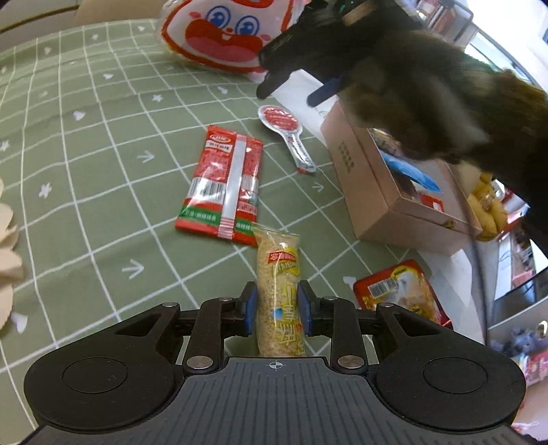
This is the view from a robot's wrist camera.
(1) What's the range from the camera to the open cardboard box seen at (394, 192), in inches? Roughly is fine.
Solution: ~8 in
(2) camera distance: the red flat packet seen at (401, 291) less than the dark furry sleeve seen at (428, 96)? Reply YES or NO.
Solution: NO
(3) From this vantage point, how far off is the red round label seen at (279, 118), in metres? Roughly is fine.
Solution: ~0.30 m
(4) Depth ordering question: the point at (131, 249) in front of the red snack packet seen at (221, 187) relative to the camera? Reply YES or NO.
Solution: YES
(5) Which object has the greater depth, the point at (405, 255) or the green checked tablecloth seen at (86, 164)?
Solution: The point at (405, 255)
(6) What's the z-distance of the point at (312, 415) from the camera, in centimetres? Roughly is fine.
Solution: ~4 cm
